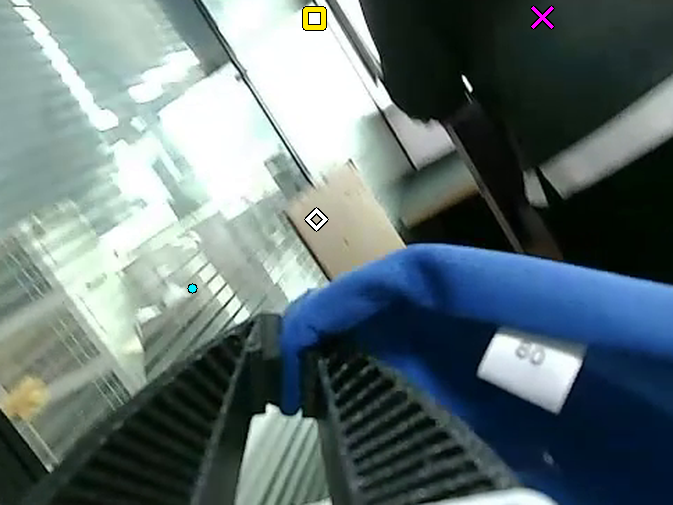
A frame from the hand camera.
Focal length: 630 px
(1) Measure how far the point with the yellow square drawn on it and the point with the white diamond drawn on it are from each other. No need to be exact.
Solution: roughly 1.31 m
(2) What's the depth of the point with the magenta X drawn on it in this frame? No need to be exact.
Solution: roughly 0.79 m
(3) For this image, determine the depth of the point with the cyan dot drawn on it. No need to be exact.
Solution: roughly 1.16 m
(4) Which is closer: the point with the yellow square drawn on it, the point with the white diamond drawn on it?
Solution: the point with the white diamond drawn on it
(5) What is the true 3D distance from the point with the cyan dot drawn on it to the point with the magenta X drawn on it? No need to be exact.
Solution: roughly 0.74 m
